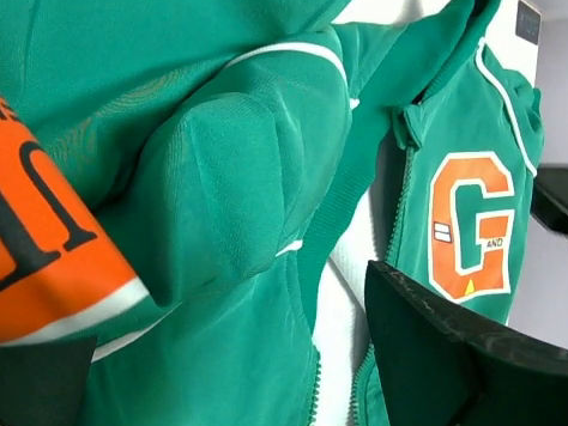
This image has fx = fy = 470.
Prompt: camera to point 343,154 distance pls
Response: 234 mm

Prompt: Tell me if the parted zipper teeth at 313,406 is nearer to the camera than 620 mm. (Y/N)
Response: Y

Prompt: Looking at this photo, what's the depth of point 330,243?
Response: 240 mm

